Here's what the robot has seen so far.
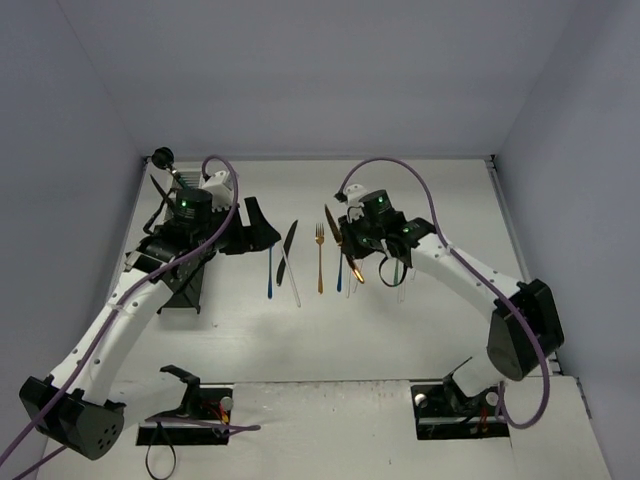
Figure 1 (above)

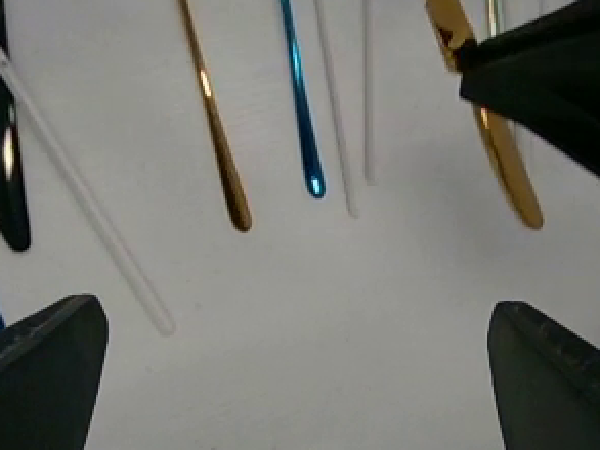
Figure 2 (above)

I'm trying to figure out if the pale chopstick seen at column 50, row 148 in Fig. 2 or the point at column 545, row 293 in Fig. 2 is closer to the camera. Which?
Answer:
the pale chopstick seen at column 50, row 148 in Fig. 2
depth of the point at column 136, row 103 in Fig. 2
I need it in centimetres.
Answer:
39.3 cm
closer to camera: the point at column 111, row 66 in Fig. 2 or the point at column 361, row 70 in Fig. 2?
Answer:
the point at column 111, row 66 in Fig. 2
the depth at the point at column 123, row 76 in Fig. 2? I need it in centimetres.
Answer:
39.0 cm
